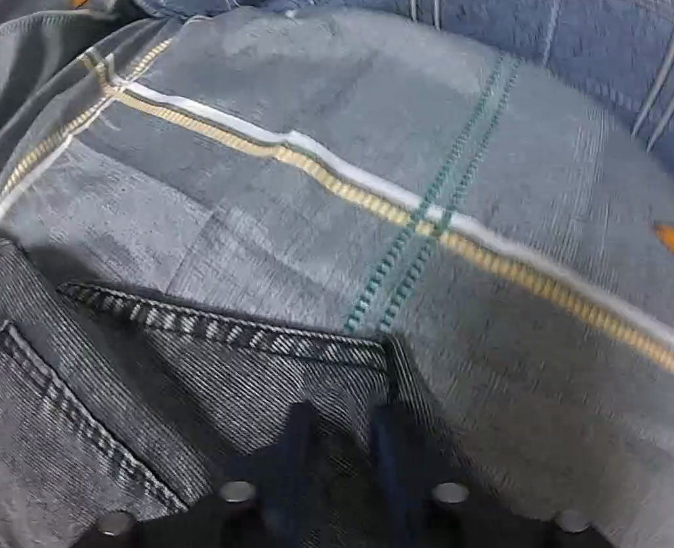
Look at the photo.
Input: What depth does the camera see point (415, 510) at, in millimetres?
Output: 66 mm.
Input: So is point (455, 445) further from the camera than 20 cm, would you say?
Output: No.
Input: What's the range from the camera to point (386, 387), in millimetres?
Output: 118 mm.
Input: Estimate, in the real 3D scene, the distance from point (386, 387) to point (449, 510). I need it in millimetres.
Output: 57 mm.
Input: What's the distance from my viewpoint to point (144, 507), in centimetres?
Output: 9.1 cm.
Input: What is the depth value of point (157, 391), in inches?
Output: 4.5 in.
